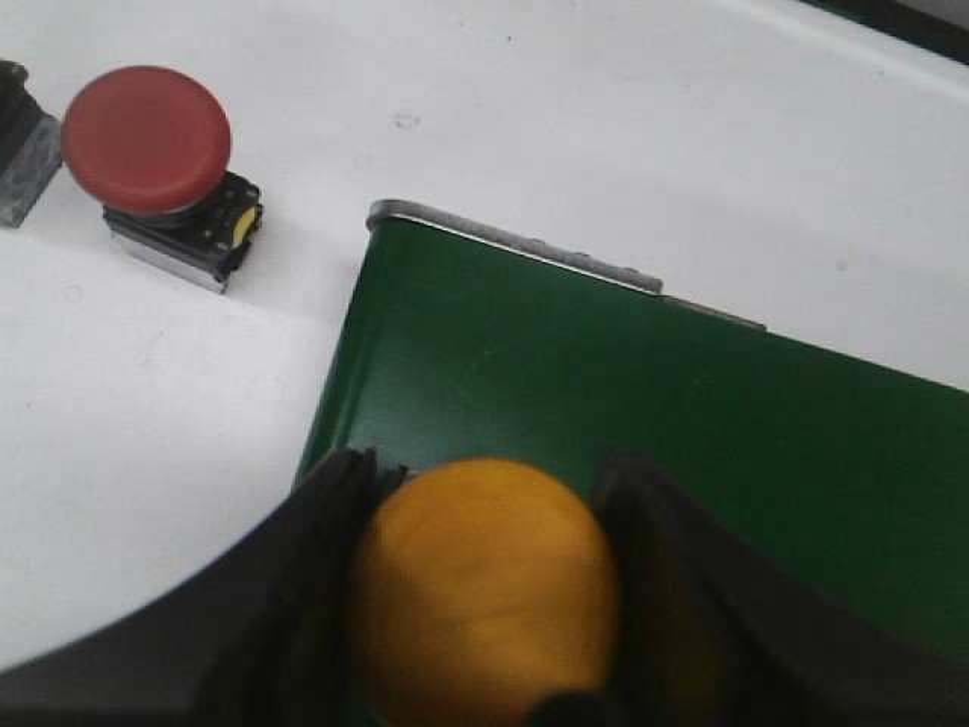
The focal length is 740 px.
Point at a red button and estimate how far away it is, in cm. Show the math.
Pixel: (146, 140)
Endpoints: (146, 67), (146, 214)
Apparent span = 214 − 67 = 147 px
True span ≈ 3.6 cm
Distance from the camera = focal length × true span / apparent span = 740 × 3.6 / 147 = 18.1 cm
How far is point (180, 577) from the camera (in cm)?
22.4
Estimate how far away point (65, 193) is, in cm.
24.4
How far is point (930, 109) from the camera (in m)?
0.326
